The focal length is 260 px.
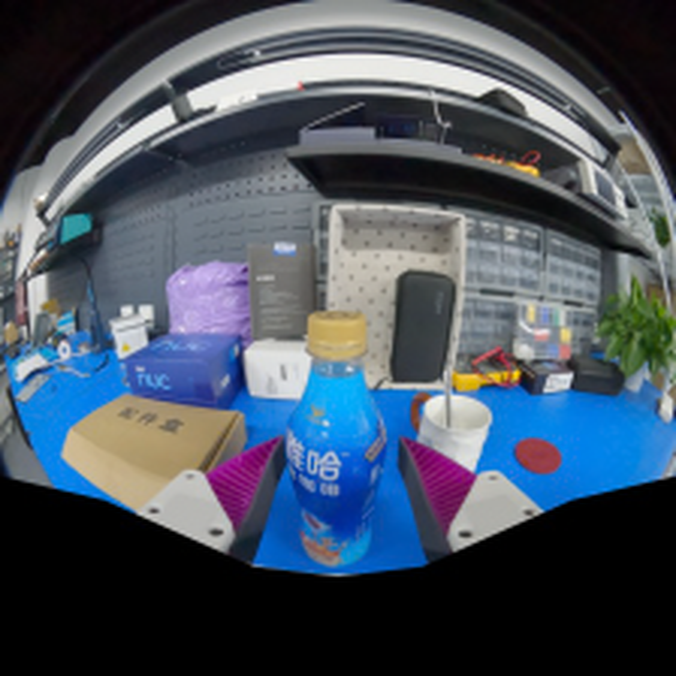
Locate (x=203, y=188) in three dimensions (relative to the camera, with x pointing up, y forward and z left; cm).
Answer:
(48.9, 68.2, 45.0)

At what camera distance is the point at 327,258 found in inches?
22.76

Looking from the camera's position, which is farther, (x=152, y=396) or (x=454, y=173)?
(x=454, y=173)

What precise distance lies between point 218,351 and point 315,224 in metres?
0.34

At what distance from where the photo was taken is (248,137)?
60.5cm

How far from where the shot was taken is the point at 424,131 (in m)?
0.46

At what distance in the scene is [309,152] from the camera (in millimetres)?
370

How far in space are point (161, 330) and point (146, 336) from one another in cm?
16.0

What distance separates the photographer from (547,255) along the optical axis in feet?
1.59

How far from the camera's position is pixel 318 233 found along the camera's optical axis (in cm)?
55.0

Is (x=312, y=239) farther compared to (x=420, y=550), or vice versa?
(x=312, y=239)

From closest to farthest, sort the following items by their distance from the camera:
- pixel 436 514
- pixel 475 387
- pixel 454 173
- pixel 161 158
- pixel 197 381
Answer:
pixel 436 514 → pixel 197 381 → pixel 454 173 → pixel 475 387 → pixel 161 158

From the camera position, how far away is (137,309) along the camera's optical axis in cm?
82.9

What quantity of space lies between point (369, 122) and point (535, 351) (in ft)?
2.19

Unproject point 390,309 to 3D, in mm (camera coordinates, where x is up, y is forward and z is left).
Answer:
(57, 547, -107)

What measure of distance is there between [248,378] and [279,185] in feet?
1.81

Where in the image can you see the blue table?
[559, 433]

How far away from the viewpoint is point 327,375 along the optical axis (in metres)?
0.12
